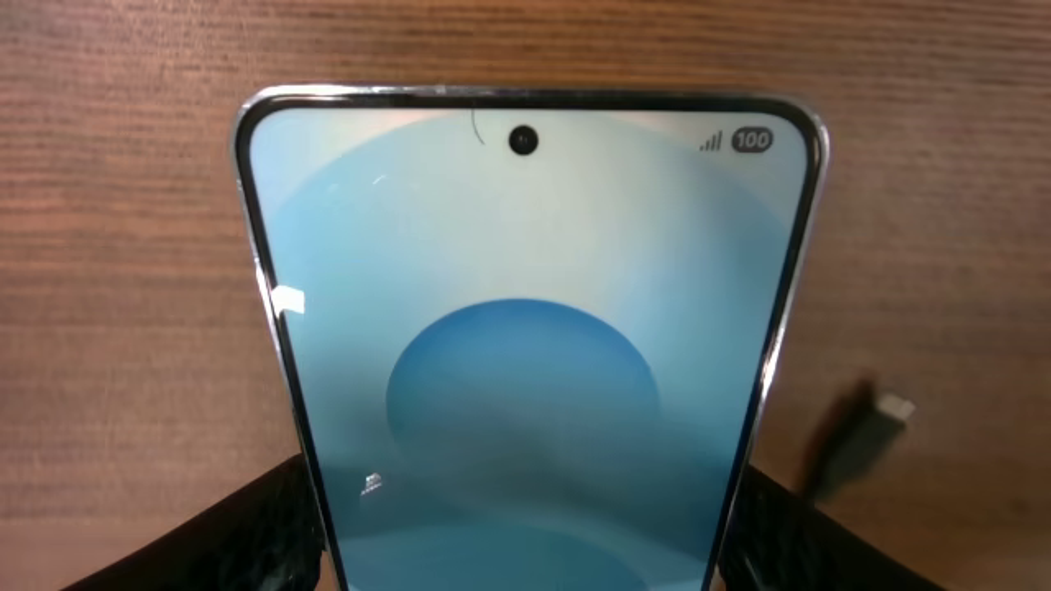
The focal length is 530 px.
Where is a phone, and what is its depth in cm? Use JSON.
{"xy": [527, 245], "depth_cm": 6.8}
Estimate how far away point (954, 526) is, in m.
0.175
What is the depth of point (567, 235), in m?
0.068
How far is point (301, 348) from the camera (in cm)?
7.6
